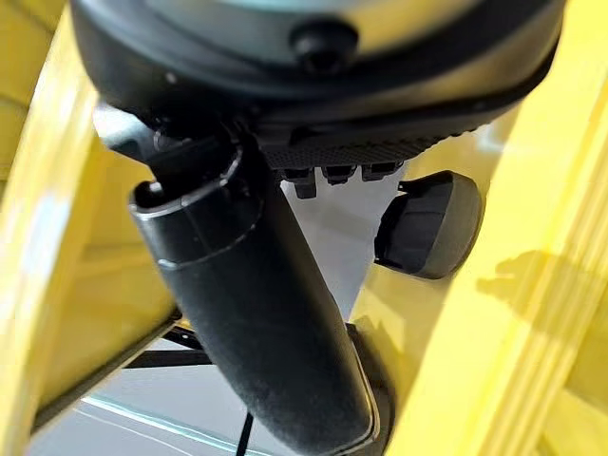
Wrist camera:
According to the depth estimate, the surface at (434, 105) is 5 cm from the camera.
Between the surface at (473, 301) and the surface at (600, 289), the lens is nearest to the surface at (600, 289).
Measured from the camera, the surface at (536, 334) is 22 cm away.
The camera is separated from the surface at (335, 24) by 4 cm.
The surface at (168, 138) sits 6 cm from the camera.
